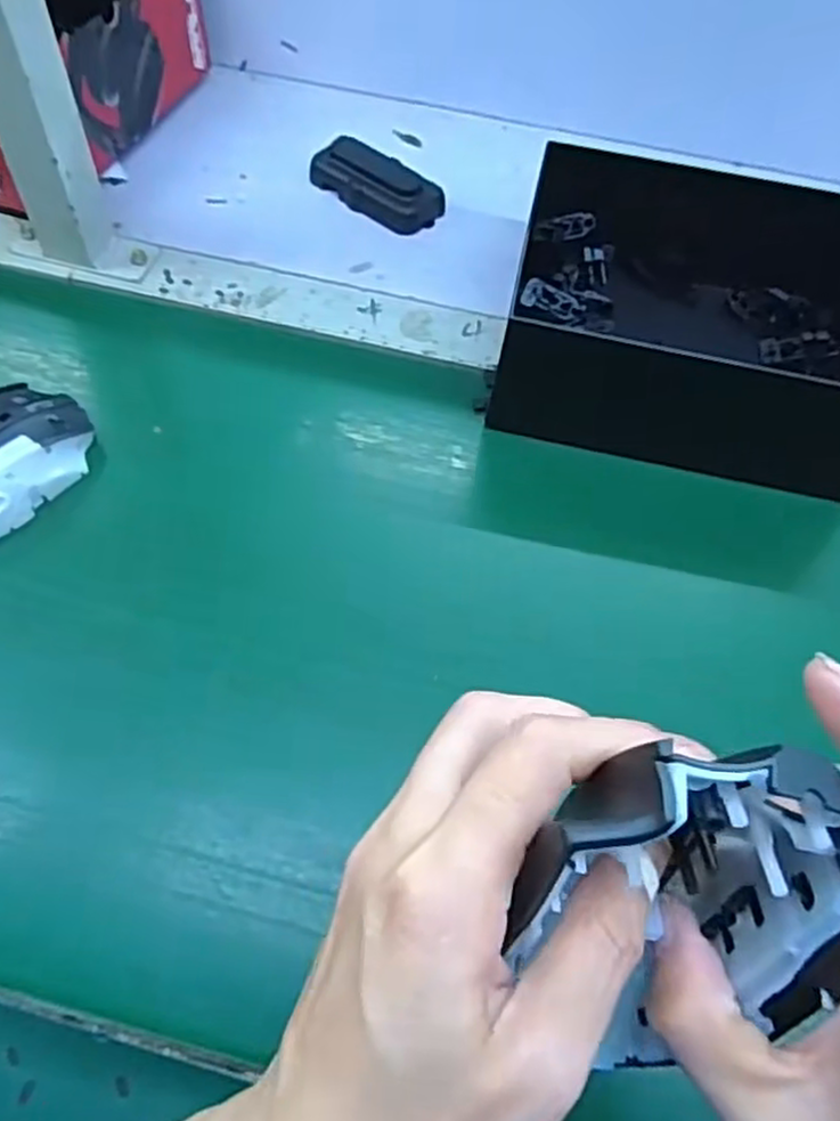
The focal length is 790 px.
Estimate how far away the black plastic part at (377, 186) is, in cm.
59.2
